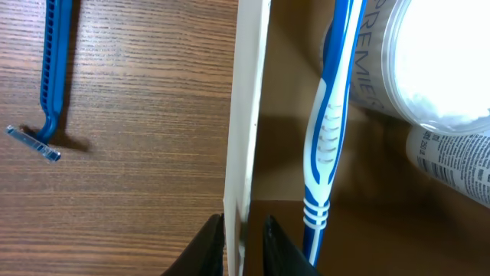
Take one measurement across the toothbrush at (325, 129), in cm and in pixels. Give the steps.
Actual size ≈ 1.1 cm
Opposite edges: (308, 127), (344, 133)
Apparent size = √((344 − 308)² + (133 − 127)²) = 36 px
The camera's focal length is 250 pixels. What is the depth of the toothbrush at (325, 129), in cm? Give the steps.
Distance from the camera = focal length × actual size / apparent size = 250 × 1.1 / 36 = 7.6 cm
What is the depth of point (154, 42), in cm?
16.9
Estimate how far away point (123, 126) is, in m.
0.182
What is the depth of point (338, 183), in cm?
20.7
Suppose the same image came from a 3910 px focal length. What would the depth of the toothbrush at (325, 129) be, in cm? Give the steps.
Distance from the camera = focal length × actual size / apparent size = 3910 × 1.1 / 36 = 119.5 cm
